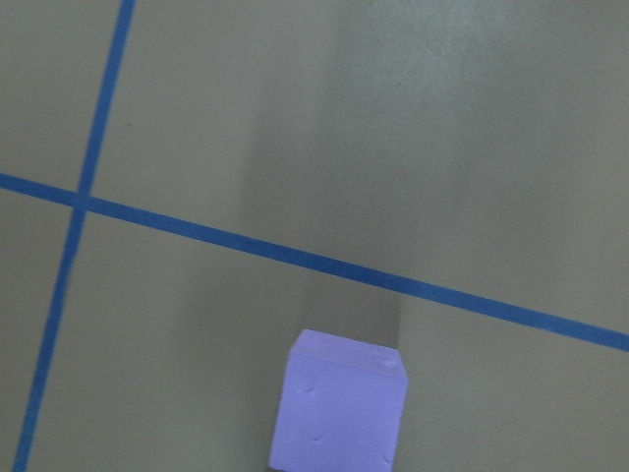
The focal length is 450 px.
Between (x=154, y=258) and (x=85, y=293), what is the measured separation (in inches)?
2.26

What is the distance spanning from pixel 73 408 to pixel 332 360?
214mm

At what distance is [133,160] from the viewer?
32.5 cm

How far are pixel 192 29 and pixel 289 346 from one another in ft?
0.768

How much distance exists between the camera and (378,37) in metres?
0.309

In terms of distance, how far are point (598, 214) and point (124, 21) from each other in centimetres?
35.2

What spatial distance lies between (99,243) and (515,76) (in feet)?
1.013

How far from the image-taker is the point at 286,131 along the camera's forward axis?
314 mm

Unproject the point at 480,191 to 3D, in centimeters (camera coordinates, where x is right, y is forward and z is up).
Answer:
(10.9, 29.9, 2.8)

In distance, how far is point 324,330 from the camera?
12.08 inches

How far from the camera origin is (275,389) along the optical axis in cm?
30.9

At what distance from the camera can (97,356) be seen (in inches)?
12.73

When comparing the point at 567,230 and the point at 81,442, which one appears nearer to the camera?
the point at 567,230

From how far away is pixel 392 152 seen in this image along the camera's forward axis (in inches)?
12.03

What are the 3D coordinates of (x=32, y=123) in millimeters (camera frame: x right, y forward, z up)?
(-208, 334, 82)

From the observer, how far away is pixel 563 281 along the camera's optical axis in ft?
0.956

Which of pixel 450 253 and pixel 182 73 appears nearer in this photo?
pixel 450 253

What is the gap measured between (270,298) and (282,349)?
3.6 cm

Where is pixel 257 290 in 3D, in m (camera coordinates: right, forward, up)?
(-0.039, 0.312, -0.039)

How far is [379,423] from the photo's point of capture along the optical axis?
22.5 centimetres
